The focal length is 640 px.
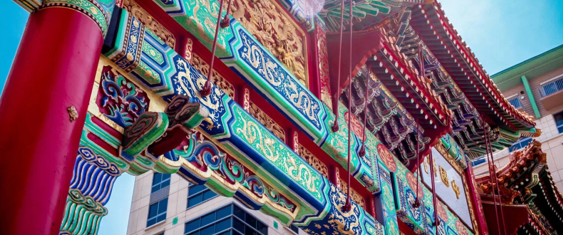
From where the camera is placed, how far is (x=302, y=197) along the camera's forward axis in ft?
17.6

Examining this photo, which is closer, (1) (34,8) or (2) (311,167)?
(1) (34,8)

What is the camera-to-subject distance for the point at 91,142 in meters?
3.68

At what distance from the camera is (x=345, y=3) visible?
7.21 meters

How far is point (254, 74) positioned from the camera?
5.36 metres

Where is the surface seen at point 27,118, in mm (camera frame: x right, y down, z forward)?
(-1257, 4, 3176)

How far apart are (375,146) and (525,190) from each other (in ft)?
22.6

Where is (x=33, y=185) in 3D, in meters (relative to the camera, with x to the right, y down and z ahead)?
(-1.15, 0.31, 2.98)

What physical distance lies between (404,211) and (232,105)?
2.94 m

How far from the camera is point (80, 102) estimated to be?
3505mm

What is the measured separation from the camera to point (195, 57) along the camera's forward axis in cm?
509

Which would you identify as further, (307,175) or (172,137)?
(307,175)

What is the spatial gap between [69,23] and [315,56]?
11.3 feet

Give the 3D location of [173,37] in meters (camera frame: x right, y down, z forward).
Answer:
(-0.83, -0.61, 4.96)

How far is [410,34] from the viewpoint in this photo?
27.9 ft

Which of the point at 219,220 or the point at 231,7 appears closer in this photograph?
the point at 231,7

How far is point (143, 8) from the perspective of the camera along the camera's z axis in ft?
15.6

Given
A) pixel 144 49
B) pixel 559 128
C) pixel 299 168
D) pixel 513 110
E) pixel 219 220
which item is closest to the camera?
pixel 144 49

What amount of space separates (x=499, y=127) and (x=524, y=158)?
5.38 feet

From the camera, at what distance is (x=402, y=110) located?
7901 mm

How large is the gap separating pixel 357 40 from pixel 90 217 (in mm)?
4087

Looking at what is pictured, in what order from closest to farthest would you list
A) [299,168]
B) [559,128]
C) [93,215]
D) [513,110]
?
[93,215] → [299,168] → [513,110] → [559,128]

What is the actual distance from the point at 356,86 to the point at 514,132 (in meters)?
5.38
